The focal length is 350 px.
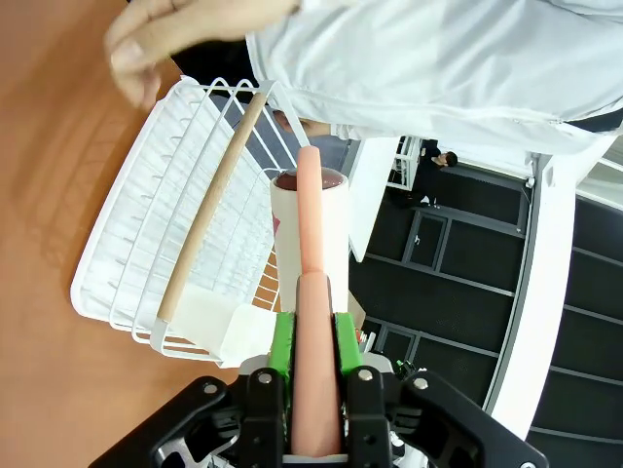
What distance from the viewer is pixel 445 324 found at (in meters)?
4.514

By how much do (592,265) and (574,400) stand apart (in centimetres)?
203.1

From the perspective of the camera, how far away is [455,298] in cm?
457.7

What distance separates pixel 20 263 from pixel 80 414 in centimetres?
22.3

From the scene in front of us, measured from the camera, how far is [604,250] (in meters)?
4.155

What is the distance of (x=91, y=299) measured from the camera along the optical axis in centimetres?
34.3

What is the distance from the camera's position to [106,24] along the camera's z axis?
265 millimetres

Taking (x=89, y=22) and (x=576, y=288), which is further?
(x=576, y=288)

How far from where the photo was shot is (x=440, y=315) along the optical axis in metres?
4.568

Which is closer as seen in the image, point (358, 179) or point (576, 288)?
point (358, 179)

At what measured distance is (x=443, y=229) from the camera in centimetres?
490.7

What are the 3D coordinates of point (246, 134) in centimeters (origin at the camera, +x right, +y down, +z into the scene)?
(-6.1, -10.1, 32.6)

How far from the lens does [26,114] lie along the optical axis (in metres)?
0.222

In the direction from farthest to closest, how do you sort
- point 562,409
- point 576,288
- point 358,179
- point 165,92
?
1. point 576,288
2. point 562,409
3. point 358,179
4. point 165,92

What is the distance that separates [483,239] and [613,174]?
251.1cm

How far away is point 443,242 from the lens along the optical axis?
4859 mm

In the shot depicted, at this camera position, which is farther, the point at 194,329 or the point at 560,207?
the point at 560,207

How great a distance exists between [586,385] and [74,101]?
19.311 feet

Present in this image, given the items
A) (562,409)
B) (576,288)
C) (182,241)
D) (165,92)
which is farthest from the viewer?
(576,288)

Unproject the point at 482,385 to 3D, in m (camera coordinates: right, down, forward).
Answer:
(2.331, 1.982, 4.132)

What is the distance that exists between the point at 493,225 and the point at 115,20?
530.4 cm

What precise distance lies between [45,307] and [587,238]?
19.930ft

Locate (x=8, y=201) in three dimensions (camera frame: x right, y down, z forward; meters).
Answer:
(-0.266, -0.034, 0.227)
